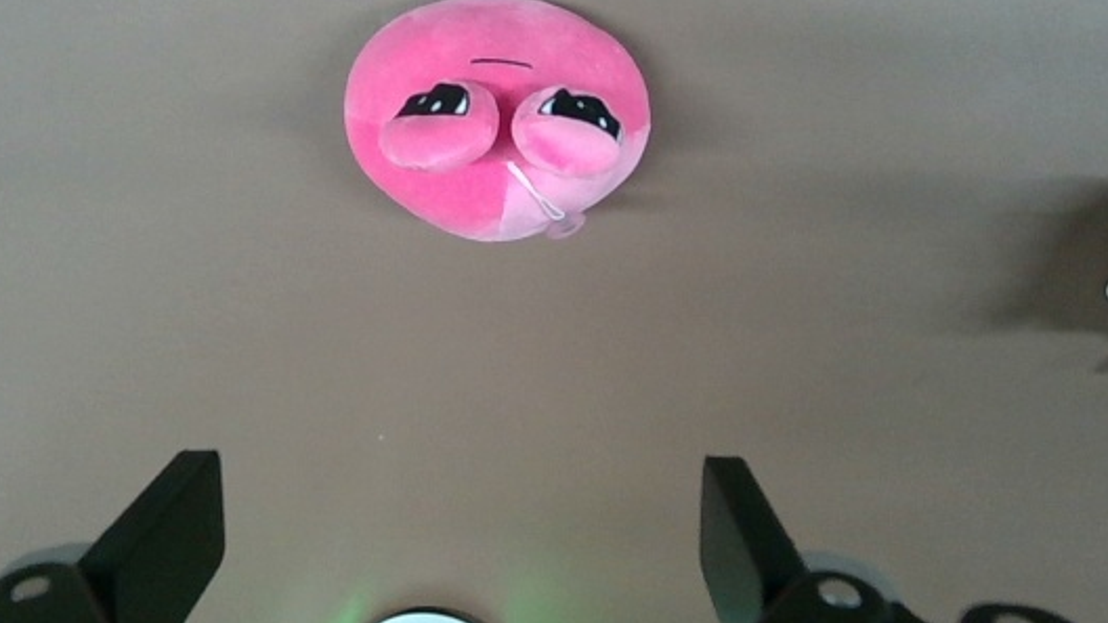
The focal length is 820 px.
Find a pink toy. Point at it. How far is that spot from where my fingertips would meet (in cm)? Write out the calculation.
Where the fingertips would meet: at (462, 507), depth: about 16.4 cm
Pink toy: at (496, 112), depth: about 41.8 cm
Ahead = object depth - fingertip depth = 41.8 - 16.4 = 25.4 cm
Right of the fingertips: about 0.2 cm
Down from the fingertips: about -10.7 cm
Straight-line distance = sqrt(ahead^2 + right^2 + down^2) = sqrt(25.4^2 + 0.2^2 + (-10.7)^2) = 27.6 cm
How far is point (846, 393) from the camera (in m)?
0.63
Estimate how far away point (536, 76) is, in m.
0.46
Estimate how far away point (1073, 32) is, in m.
0.55
